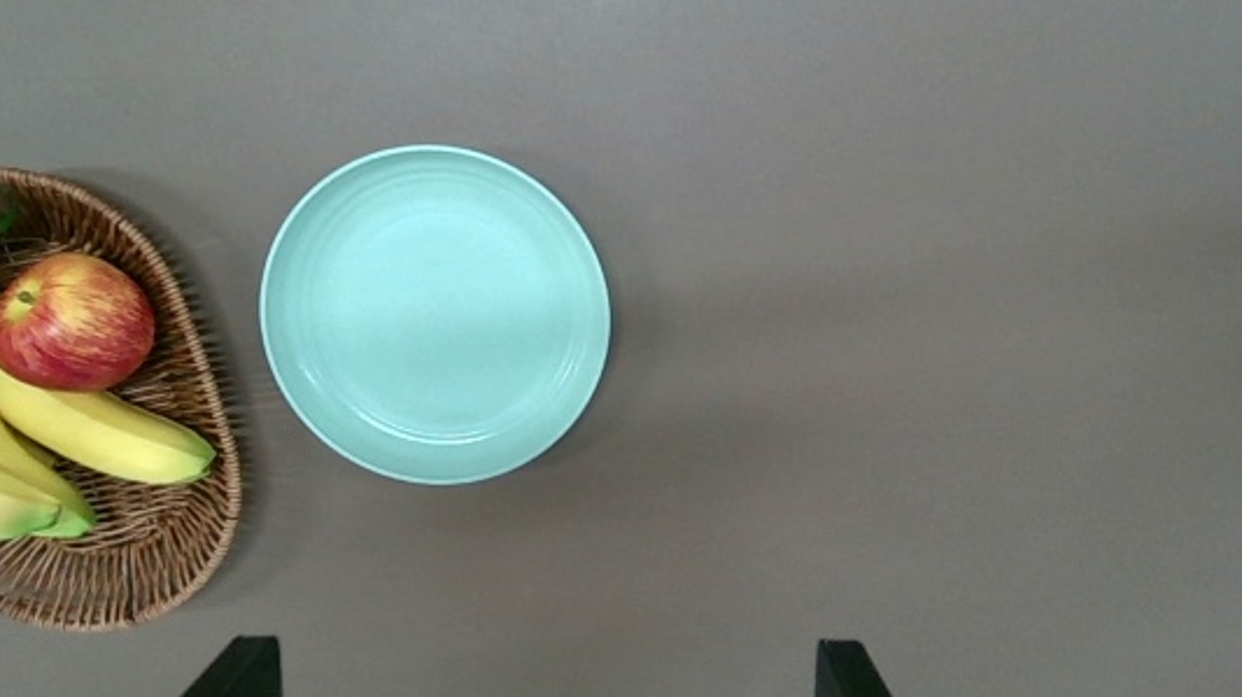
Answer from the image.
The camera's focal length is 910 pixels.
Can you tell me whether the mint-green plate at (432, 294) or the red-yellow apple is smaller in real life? the red-yellow apple
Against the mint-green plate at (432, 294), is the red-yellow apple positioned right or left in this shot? left
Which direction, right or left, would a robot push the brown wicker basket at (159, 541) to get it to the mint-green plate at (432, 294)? right
